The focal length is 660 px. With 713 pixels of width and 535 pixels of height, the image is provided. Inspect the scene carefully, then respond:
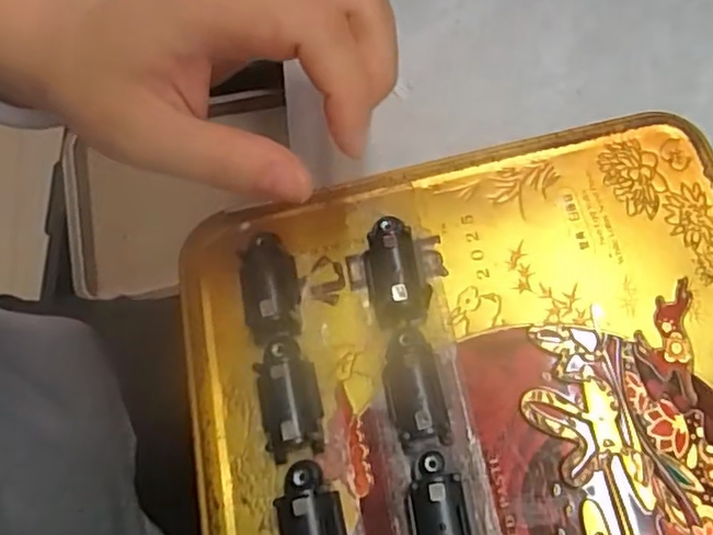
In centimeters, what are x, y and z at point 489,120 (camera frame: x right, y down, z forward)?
(5.3, -5.9, 25.8)

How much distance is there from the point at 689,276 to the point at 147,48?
18.0 centimetres

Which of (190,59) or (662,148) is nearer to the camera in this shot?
(190,59)

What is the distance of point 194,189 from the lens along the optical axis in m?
0.829

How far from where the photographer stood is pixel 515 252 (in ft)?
0.727

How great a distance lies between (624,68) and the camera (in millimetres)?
255

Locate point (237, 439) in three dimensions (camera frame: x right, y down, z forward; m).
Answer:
(-0.036, 0.052, 0.217)

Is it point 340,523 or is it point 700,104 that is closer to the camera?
point 340,523

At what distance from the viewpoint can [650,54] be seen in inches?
10.08

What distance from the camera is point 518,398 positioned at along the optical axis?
205 millimetres

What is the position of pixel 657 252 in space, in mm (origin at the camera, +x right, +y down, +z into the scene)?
(103, -5, 215)

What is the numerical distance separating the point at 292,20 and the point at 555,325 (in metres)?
0.123

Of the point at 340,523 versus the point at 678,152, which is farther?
the point at 678,152

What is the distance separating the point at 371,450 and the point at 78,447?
0.671 ft

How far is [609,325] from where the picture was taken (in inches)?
8.20

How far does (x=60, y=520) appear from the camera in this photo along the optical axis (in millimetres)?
335

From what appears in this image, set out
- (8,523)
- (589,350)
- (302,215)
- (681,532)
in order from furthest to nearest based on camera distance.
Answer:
(8,523)
(302,215)
(589,350)
(681,532)

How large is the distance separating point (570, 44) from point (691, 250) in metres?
0.104

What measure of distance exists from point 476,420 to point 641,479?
0.168ft

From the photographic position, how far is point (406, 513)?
0.659 feet

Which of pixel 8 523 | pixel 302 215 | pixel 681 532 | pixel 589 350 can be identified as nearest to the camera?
pixel 681 532

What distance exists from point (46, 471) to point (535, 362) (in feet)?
0.805

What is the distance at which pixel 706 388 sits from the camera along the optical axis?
0.647 feet
